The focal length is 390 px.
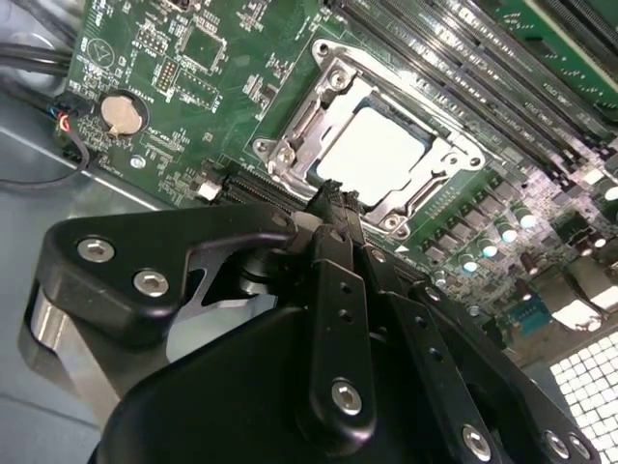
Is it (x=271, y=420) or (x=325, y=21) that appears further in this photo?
(x=325, y=21)

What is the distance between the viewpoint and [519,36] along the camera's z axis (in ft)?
0.498

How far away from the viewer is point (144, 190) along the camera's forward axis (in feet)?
0.722

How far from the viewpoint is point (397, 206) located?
20.6cm

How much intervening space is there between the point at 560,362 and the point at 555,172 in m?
0.117

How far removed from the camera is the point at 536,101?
17.3 cm

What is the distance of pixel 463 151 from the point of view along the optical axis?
0.189 metres

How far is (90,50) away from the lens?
0.576ft

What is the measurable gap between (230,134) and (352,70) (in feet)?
0.226

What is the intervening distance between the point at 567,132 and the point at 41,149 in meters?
0.264

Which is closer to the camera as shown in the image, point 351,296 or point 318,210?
point 351,296

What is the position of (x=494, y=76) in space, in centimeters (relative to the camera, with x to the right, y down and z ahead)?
(8.3, -6.8, 16.8)

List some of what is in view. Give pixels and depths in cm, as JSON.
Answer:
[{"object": "covered cpu", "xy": [372, 149], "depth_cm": 18.6}]

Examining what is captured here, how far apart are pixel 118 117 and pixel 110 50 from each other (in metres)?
0.030

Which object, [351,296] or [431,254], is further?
[431,254]

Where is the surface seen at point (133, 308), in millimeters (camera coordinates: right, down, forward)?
(-29, 13, 65)

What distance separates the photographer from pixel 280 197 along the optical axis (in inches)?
8.41

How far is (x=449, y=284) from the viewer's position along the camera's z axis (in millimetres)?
244
